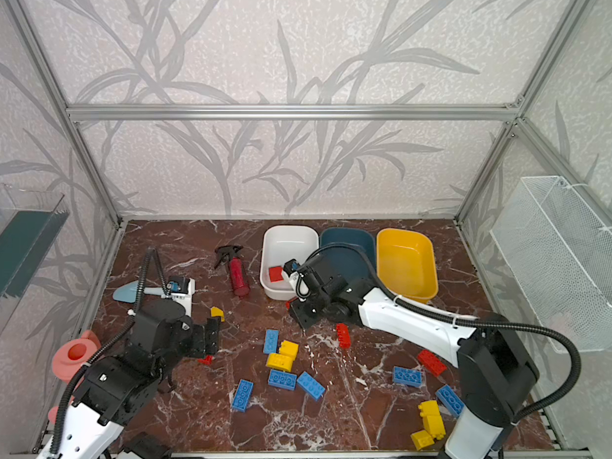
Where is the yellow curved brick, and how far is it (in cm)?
(281, 362), 89.2 cm
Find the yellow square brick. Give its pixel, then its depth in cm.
(287, 347), 91.1 cm
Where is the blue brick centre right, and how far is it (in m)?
(313, 388), 0.860 m
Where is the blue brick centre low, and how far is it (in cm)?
(281, 379), 86.3 cm
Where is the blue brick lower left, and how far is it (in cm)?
(242, 397), 83.8 cm
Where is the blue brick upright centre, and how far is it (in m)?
(271, 339), 0.950 m
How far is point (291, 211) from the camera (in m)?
1.266
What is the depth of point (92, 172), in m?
1.081
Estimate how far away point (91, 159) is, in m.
1.062
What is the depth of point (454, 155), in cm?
109.6
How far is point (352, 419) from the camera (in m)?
0.825
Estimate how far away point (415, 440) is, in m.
0.785
